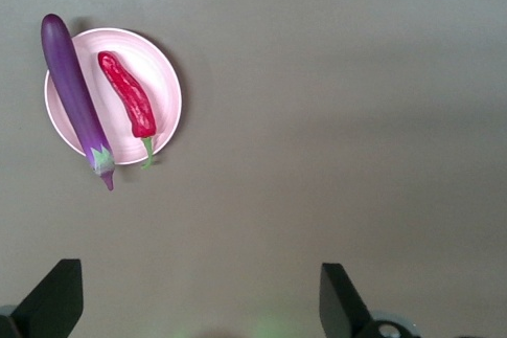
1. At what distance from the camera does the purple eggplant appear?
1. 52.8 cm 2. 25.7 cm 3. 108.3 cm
1.
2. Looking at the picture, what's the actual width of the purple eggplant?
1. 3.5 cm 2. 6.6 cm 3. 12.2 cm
1.
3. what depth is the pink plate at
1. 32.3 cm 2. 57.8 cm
2.
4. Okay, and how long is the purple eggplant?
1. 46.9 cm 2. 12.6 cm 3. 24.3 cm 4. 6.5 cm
3.
